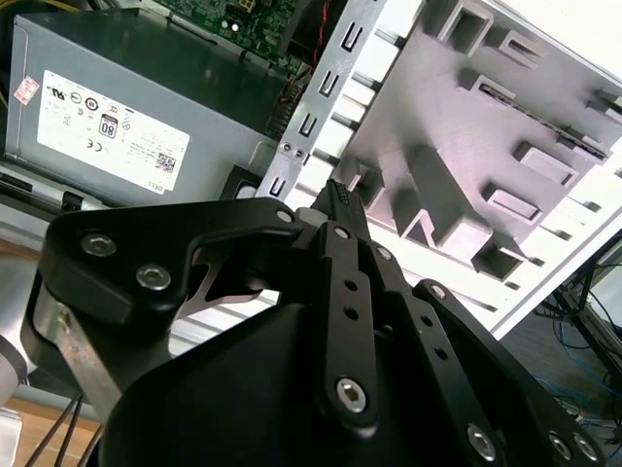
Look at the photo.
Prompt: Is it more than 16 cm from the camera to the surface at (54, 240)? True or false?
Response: False

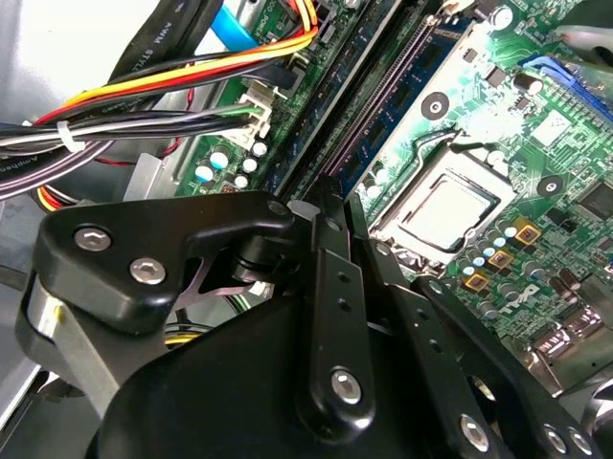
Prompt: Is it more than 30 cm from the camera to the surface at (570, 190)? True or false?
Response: False

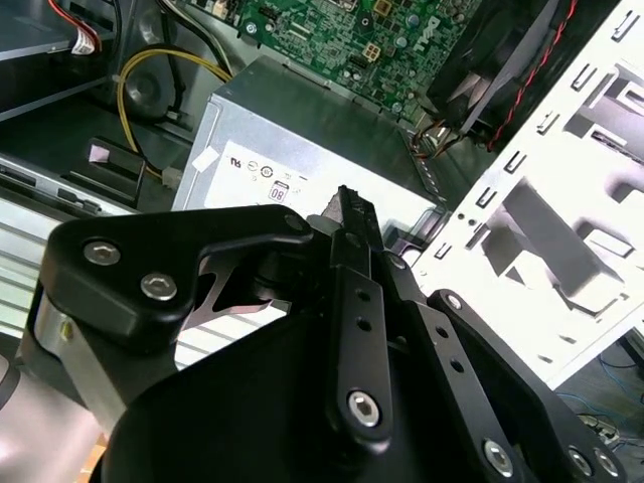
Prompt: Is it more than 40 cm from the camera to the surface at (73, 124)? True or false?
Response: False

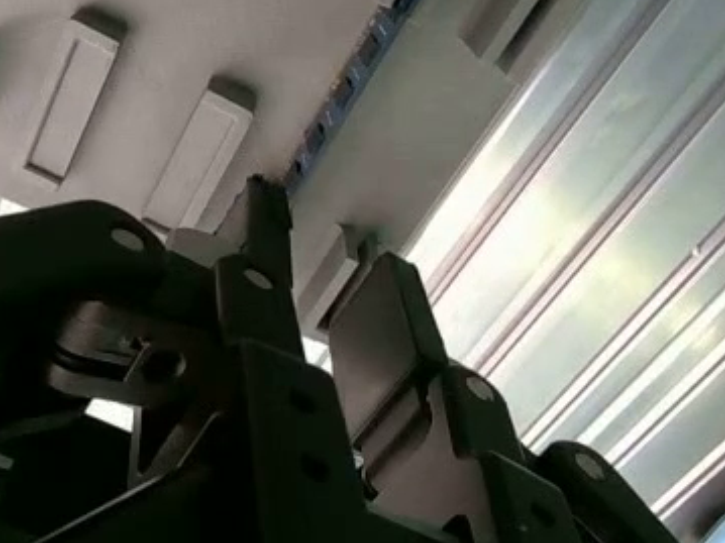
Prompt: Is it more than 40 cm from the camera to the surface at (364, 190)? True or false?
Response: False

